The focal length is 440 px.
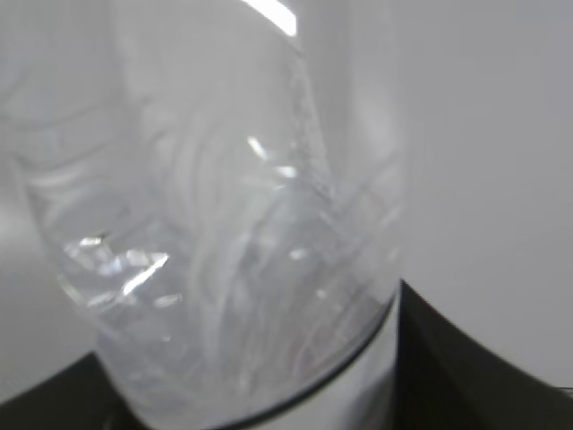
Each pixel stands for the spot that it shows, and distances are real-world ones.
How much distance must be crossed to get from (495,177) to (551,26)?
12.4 cm

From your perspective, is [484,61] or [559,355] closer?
[559,355]

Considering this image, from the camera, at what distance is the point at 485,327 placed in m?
0.284

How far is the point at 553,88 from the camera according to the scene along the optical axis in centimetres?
31.1

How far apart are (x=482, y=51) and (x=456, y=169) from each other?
9.3 centimetres

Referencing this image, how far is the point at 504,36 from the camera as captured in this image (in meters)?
0.329

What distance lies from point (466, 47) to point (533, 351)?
0.712ft

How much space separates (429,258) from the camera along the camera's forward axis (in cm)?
30.6

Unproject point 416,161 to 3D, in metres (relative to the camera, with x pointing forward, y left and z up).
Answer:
(0.320, -0.093, 0.027)

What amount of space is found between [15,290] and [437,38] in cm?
32.1

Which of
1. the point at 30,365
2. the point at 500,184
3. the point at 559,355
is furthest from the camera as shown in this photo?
the point at 500,184

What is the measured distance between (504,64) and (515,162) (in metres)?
0.075

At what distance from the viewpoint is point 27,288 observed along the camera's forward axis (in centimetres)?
21.5

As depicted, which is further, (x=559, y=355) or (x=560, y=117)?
(x=560, y=117)

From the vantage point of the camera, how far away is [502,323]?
282 millimetres

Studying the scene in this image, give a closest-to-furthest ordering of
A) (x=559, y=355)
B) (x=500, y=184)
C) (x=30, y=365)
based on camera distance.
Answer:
1. (x=30, y=365)
2. (x=559, y=355)
3. (x=500, y=184)

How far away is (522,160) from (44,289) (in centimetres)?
30.4

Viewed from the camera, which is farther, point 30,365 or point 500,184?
point 500,184

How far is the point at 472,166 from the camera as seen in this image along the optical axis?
0.312m

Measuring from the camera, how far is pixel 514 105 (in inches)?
12.38

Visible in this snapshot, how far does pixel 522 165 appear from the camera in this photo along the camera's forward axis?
0.995 ft

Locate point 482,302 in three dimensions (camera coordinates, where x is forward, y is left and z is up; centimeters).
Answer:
(28.9, -12.7, -6.8)

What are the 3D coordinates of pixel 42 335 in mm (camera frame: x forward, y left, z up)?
(219, 122, -68)
